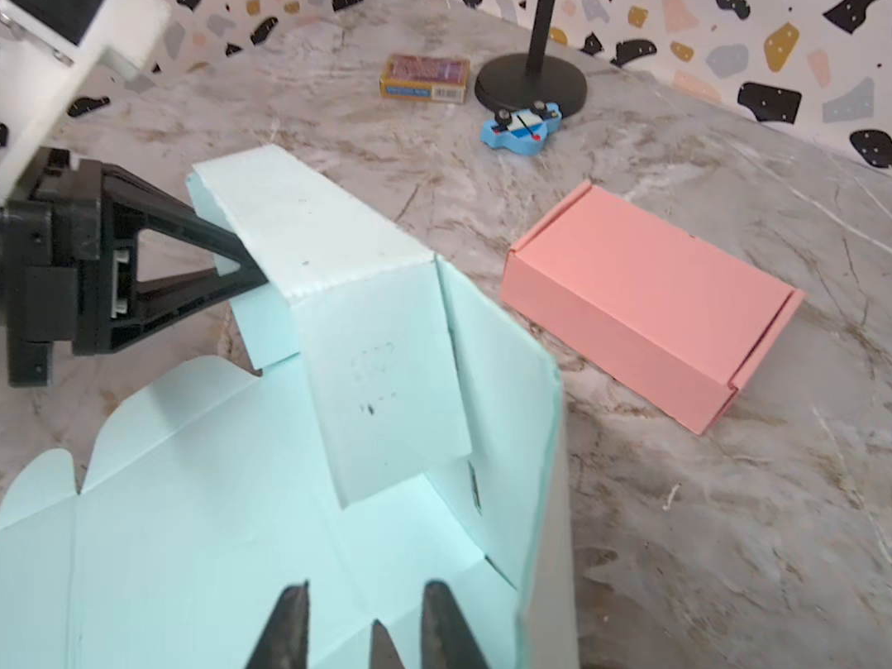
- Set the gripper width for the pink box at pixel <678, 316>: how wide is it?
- 4.3 in
